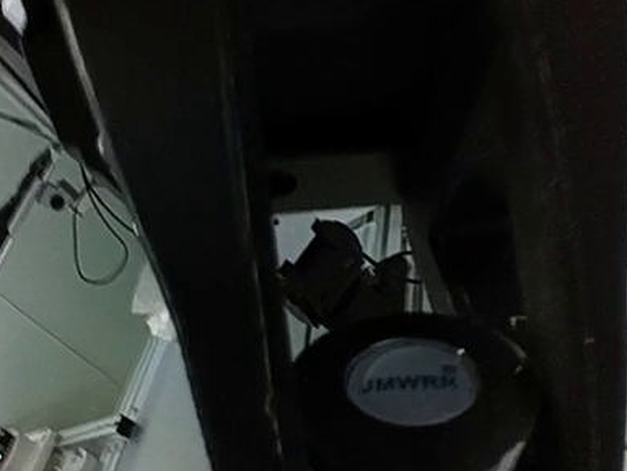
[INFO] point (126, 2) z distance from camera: 0.05 m
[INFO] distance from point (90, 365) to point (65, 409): 0.49 m
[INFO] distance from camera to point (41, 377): 2.00 m
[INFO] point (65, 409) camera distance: 2.16 m
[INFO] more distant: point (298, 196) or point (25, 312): point (25, 312)
